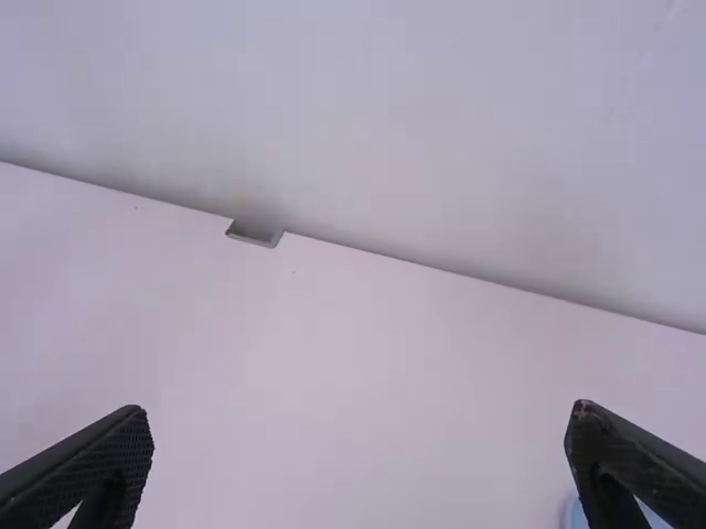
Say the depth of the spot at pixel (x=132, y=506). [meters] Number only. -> 0.088
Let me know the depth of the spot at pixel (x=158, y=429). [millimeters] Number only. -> 358
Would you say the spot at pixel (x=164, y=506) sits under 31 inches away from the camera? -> yes
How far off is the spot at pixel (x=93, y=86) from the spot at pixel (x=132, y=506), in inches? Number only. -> 20.8
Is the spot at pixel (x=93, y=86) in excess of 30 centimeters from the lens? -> yes
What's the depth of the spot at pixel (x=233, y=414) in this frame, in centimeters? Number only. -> 37.0
